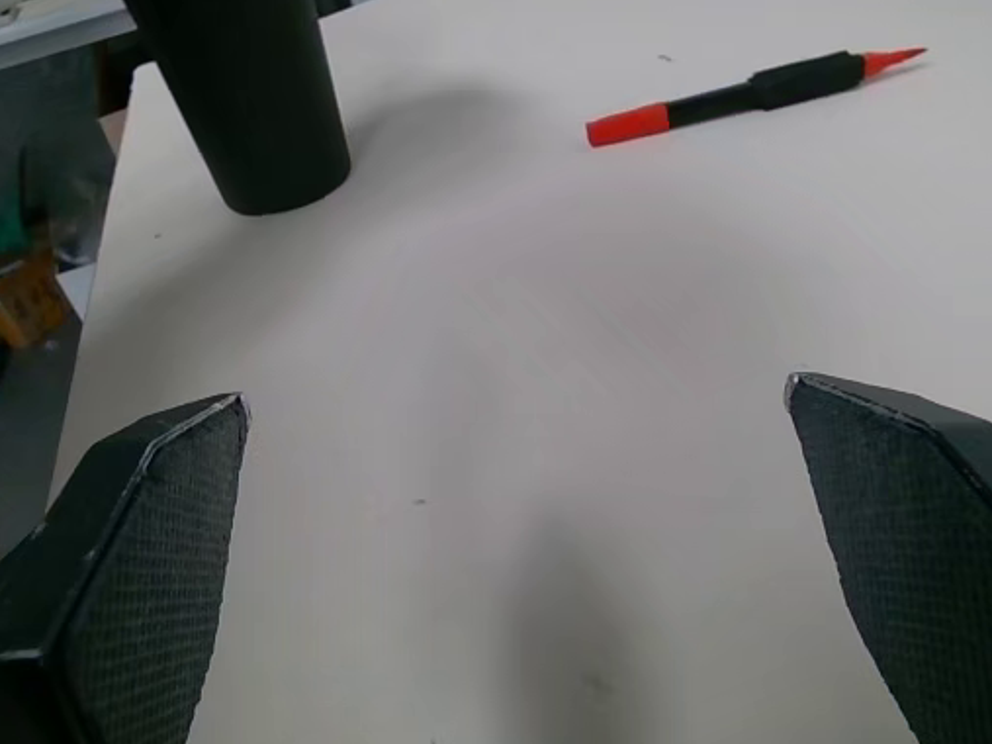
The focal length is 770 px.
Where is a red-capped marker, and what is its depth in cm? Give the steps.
Location: (752, 94)
Edge pixels: (586, 136), (923, 51)
Size in pixels = sqrt((923 - 586)^2 + (136 - 51)^2) = 348 px
Actual size: about 13.7 cm
Distance from the camera = focal length * actual size / size in pixels = 770 * 13.7 / 348 = 30.3 cm
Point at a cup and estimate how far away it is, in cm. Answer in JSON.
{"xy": [233, 49], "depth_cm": 28.9}
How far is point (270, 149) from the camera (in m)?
0.319
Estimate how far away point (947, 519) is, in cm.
6.9
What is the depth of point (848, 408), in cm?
8.6
